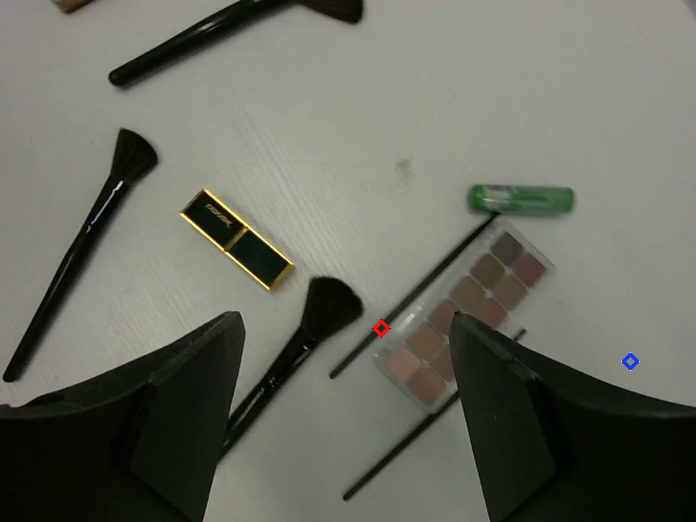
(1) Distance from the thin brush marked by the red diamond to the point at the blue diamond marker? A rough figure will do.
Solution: About 0.18m
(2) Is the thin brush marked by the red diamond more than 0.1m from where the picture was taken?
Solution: Yep
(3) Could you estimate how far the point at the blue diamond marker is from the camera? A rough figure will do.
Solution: About 0.29m
